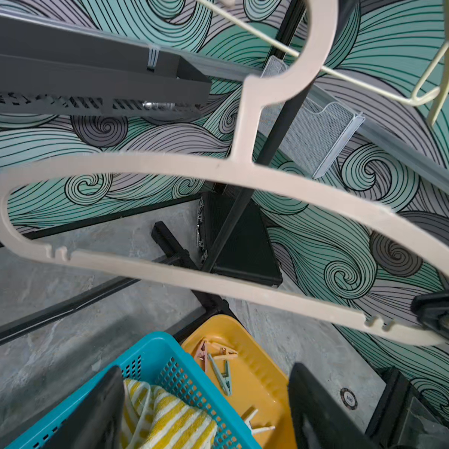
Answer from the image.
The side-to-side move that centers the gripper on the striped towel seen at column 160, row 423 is 5.6 centimetres left.
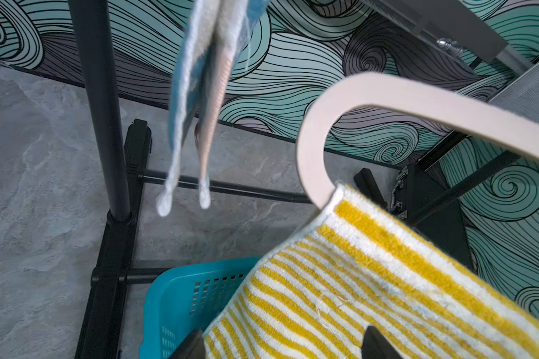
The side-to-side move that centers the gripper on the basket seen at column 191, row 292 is 10.8 centimetres left.
